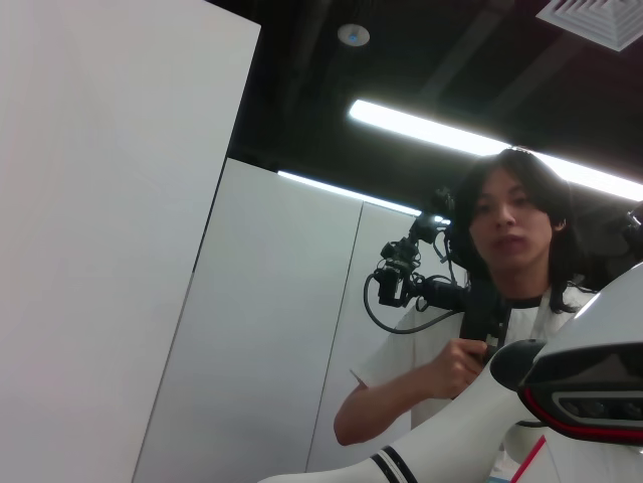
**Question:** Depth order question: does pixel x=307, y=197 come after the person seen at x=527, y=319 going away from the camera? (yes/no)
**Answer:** Yes

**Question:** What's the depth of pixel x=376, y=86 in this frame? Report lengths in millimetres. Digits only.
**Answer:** 3490

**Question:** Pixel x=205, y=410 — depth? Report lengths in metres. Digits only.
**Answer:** 1.309

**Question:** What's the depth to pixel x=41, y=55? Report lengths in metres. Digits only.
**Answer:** 0.850

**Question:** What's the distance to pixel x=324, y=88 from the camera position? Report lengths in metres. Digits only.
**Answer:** 3.553

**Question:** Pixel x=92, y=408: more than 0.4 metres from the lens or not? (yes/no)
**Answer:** Yes

